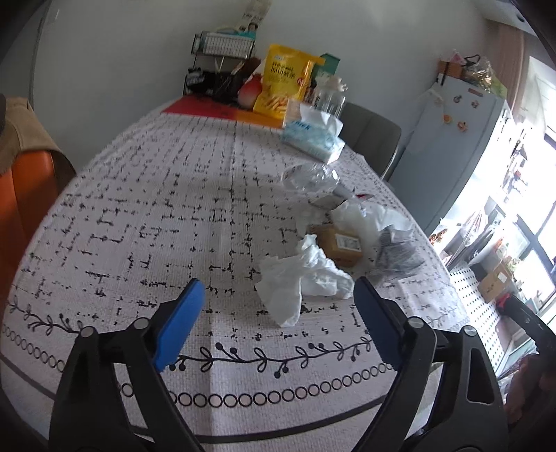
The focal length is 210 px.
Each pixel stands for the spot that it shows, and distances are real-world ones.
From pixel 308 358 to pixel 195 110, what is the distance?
2.254 feet

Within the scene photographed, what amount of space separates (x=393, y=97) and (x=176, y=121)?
1210 millimetres

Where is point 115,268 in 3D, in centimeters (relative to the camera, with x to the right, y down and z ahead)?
(-15.0, 4.2, 15.3)

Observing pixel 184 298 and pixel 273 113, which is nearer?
pixel 184 298

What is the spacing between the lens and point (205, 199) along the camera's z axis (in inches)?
10.46

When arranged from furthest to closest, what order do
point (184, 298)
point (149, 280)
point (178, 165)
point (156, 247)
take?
point (178, 165) > point (156, 247) > point (149, 280) > point (184, 298)

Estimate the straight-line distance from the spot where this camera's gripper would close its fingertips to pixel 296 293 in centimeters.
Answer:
4.7

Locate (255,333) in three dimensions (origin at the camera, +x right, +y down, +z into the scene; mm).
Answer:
(-18, 90, 158)

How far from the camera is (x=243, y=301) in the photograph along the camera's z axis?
17.7cm

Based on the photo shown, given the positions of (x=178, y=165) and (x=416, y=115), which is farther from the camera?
(x=416, y=115)

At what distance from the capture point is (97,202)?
0.20 metres

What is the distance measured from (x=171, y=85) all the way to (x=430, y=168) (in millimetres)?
1513

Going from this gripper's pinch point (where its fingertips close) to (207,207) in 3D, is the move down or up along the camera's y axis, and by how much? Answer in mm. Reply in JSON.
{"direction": "up", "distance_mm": 54}

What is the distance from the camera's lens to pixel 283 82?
0.65 m

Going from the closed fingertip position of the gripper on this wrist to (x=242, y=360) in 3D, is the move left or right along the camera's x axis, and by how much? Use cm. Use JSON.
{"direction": "left", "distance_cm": 2.7}

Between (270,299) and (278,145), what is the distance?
0.40 meters

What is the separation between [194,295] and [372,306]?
0.281 ft

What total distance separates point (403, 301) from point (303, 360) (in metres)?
0.16

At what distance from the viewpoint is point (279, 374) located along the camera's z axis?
0.14m

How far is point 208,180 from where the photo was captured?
29.8 centimetres

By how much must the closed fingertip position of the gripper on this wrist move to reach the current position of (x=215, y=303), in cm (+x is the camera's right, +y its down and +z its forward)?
(-5.3, 3.3, 3.7)

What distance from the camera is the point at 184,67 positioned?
738 millimetres

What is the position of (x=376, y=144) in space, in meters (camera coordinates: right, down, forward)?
(0.467, -0.370, 0.883)

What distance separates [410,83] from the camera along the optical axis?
0.92 m

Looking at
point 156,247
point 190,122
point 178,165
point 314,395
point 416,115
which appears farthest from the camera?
point 416,115

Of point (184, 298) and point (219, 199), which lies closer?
point (184, 298)

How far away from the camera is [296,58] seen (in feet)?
1.98
